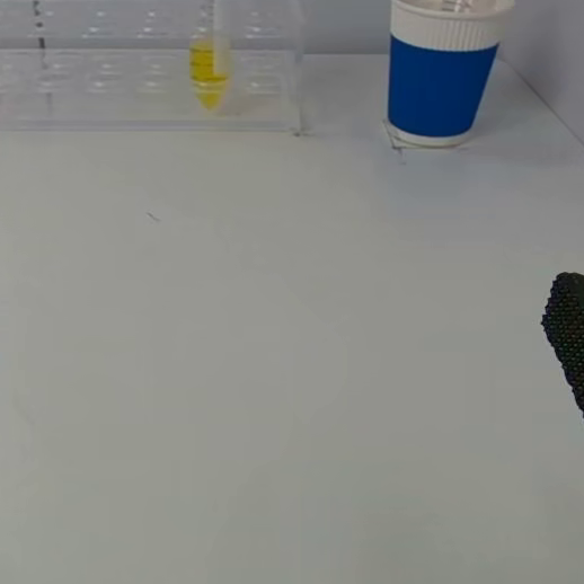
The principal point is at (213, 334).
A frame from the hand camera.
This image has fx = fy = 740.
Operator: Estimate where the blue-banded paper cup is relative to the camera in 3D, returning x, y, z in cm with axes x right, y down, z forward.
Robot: (14.3, -18.0, 45.0)
